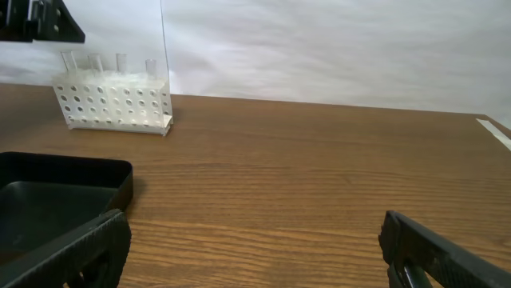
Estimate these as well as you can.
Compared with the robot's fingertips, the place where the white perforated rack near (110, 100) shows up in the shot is higher.
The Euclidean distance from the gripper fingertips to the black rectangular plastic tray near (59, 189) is 34.6 centimeters.
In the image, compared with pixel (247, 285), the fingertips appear higher.
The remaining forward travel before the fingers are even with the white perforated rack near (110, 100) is 32.0 centimeters.
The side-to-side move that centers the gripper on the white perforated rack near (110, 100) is 26.4 centimeters left.
